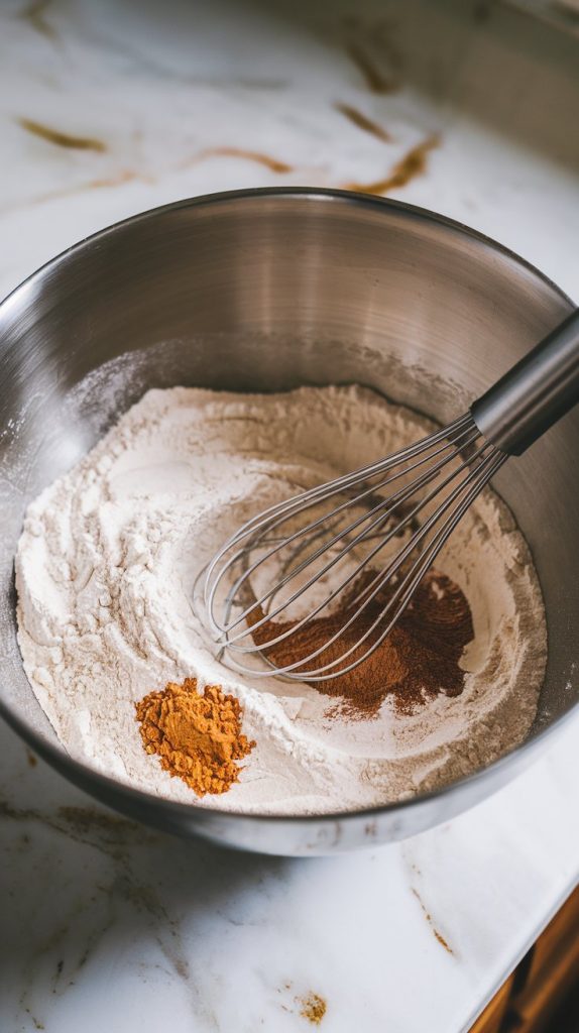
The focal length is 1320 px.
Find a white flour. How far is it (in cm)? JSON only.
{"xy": [157, 636], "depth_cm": 48.8}
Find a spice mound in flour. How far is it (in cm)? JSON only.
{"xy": [394, 657], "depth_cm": 49.6}
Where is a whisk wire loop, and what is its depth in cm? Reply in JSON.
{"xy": [345, 549], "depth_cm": 48.0}
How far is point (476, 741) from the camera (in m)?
0.461
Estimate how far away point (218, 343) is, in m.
0.561
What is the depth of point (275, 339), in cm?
56.0
